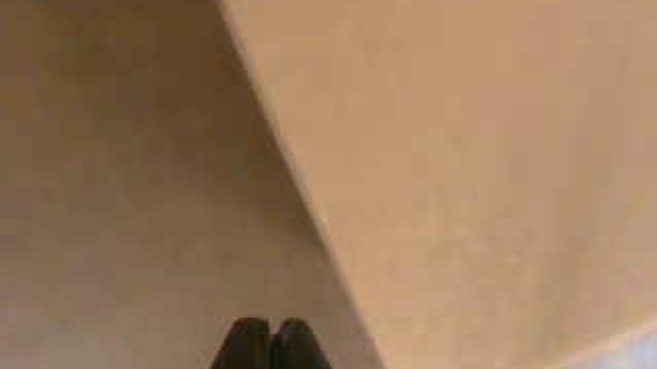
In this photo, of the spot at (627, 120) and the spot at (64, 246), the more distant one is the spot at (64, 246).
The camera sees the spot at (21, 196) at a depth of 28 centimetres.
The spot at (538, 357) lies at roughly 21 centimetres from the camera.
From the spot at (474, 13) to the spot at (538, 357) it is 11 centimetres.
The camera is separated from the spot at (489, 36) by 19 centimetres.
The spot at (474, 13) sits 19 centimetres from the camera.
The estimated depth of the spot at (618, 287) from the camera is 21 centimetres.
